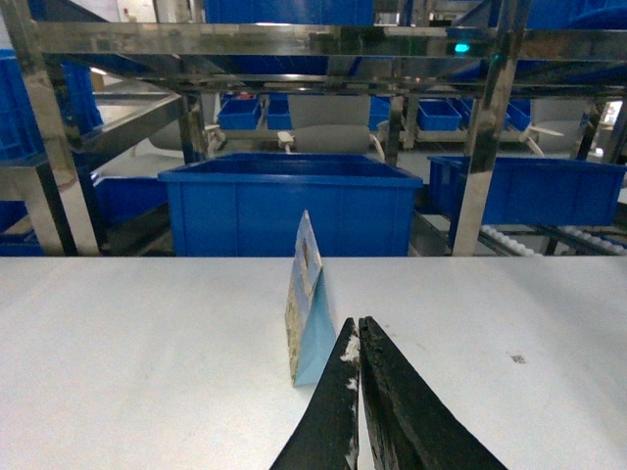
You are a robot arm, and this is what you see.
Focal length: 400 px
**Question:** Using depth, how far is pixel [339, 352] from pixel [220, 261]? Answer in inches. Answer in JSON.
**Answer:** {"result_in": 23.2}

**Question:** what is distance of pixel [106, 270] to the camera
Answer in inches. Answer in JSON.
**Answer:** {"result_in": 24.3}

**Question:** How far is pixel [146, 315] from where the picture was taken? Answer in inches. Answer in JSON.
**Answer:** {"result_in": 20.6}

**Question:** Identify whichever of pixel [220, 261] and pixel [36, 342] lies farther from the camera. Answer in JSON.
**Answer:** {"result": "pixel [220, 261]"}

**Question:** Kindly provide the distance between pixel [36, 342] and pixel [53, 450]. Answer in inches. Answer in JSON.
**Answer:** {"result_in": 6.8}

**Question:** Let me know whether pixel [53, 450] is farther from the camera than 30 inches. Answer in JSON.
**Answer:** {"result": false}

